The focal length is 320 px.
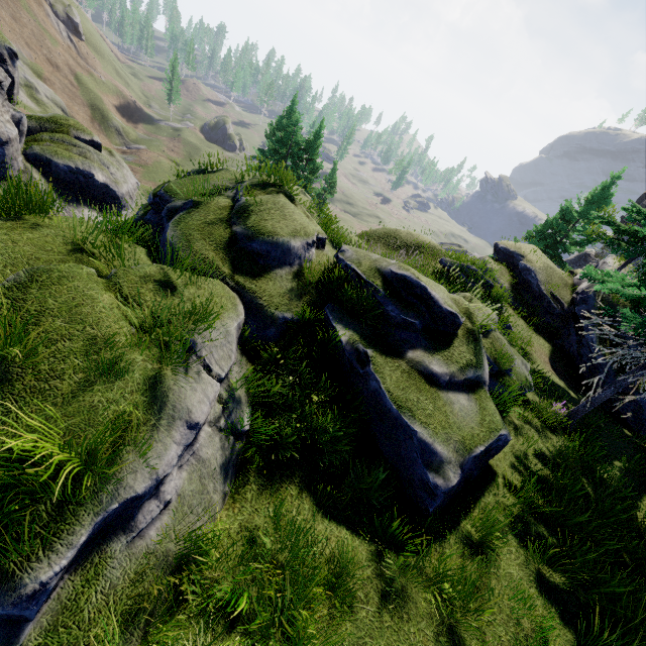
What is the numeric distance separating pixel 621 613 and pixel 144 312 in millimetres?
8893

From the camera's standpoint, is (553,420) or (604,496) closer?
(604,496)

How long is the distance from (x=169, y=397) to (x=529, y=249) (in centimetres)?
2401

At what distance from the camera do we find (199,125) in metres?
78.8

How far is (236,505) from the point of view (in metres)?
5.23

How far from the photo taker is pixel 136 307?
172 inches

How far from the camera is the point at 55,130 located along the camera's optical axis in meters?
16.0

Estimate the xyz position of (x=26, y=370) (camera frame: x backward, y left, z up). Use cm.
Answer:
(-331, 304, -49)

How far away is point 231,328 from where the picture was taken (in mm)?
5941

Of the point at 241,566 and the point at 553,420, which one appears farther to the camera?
the point at 553,420

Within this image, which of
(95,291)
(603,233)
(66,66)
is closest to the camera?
(95,291)

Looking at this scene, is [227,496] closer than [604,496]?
Yes

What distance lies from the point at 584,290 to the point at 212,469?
708 inches

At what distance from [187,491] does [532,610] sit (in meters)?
5.33

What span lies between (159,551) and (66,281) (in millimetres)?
3562

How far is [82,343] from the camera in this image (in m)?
3.71

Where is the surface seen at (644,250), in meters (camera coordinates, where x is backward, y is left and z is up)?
(-13.25, -13.19, 2.96)

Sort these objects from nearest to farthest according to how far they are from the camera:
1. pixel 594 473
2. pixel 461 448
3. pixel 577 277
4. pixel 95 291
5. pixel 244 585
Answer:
pixel 244 585 < pixel 95 291 < pixel 461 448 < pixel 594 473 < pixel 577 277

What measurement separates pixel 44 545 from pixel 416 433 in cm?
505

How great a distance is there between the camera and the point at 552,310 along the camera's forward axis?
17.7 metres

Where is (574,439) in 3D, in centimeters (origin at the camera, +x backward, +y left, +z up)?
(-887, -691, -320)

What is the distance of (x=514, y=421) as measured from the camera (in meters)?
9.44

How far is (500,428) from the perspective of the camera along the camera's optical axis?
6746mm
